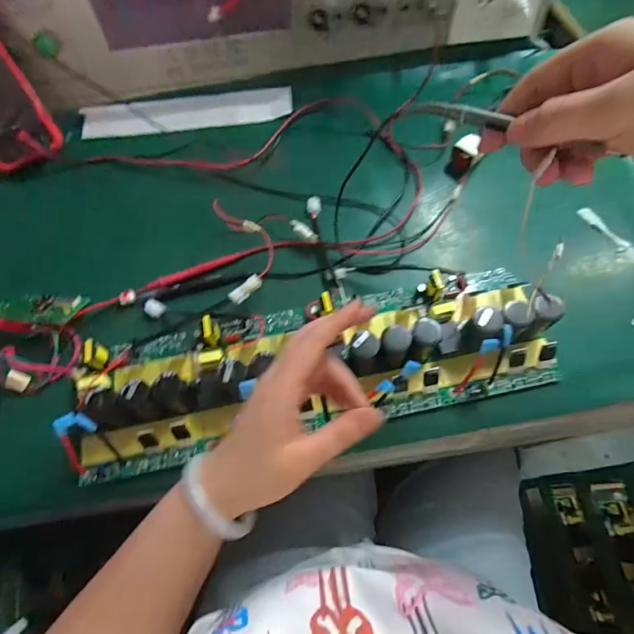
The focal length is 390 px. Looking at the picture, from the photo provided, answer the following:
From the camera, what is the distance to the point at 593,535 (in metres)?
0.704

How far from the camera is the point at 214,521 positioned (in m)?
0.248

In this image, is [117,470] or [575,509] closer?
[117,470]

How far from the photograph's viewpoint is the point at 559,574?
2.567ft

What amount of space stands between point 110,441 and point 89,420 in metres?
0.031

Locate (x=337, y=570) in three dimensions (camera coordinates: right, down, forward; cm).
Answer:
(1.4, 17.1, 26.7)

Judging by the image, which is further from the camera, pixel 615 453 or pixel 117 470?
pixel 615 453

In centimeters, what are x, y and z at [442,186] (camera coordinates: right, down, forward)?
(16.3, -16.9, 51.0)

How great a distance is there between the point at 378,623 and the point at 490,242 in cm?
40.2

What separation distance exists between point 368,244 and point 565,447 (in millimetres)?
942

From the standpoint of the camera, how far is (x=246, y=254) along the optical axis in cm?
47.5

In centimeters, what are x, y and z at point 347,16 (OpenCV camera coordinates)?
(4.0, -40.2, 52.8)

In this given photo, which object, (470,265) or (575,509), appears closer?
(470,265)

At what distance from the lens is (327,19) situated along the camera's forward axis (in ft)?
1.732

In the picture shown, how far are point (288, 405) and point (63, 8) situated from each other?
23.28 inches

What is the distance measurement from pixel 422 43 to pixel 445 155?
6.42 inches

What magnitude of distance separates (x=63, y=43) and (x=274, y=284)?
432 mm

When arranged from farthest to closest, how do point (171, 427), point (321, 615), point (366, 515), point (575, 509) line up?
point (575, 509) → point (366, 515) → point (171, 427) → point (321, 615)

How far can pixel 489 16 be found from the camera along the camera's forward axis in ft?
1.765

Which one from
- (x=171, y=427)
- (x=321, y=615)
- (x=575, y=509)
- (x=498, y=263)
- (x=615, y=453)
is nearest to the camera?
(x=321, y=615)

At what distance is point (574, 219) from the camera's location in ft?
1.575

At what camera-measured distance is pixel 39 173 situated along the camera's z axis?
0.547 m

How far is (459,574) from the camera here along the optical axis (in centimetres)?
25.8
